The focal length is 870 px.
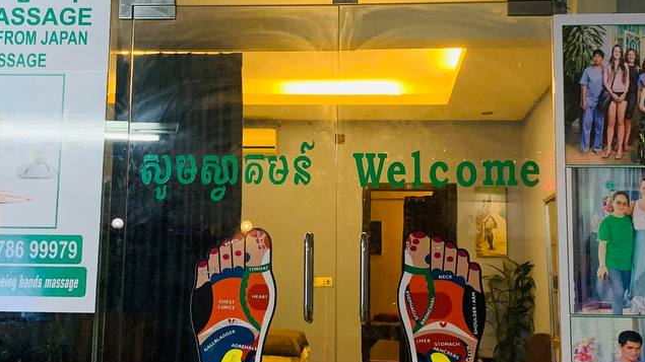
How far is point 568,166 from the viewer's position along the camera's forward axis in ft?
10.3

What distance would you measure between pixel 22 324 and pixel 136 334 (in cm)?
41

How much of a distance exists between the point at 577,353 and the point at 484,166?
2.39 ft

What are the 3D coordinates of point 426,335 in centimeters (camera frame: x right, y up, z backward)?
(37, -55, -315)

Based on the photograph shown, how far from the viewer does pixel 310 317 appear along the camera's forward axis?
3.19 m

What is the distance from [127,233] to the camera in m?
3.23

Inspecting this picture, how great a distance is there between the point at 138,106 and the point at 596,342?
73.2 inches

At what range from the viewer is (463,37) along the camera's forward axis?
3.28 meters

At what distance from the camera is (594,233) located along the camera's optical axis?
3.10m

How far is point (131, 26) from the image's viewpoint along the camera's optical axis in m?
3.31

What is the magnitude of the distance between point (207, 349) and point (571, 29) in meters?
1.77

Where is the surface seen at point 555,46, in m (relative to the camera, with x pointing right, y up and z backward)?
(0.85, 0.49, -3.20)

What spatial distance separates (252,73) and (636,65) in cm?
140

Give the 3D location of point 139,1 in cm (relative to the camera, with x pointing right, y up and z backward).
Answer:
(-70, 69, -333)

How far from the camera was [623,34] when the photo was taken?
3179 millimetres

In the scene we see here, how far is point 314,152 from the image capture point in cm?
325

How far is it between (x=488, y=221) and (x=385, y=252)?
15.2 inches

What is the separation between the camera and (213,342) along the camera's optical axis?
3.19 m
